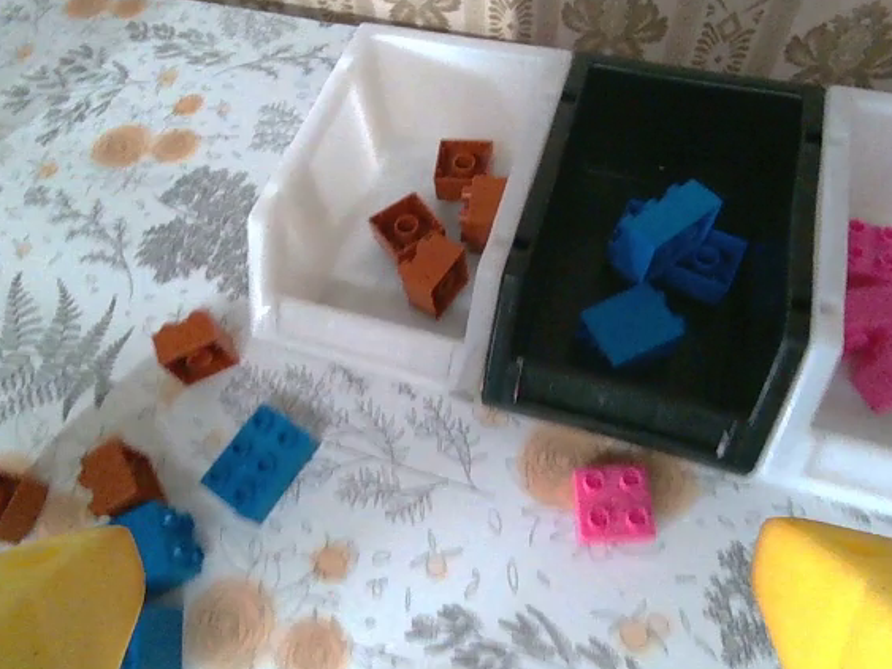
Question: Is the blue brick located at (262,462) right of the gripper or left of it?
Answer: left

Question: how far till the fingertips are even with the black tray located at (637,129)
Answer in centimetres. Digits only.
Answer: 28

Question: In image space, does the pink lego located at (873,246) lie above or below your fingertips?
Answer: Above

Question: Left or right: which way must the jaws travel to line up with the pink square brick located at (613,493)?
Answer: right

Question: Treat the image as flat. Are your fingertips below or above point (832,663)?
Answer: Above

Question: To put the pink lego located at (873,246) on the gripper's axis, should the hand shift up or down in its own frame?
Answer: down

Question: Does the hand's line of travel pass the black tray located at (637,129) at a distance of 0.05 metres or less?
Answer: No

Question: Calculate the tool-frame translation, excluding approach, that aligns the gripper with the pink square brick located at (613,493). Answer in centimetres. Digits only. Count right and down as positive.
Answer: (8, 11)

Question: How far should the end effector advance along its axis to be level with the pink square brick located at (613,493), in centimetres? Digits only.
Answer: 14

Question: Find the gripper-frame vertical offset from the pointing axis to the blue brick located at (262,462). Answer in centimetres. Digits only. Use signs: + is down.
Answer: 11

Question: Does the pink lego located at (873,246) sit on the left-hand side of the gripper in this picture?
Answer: No

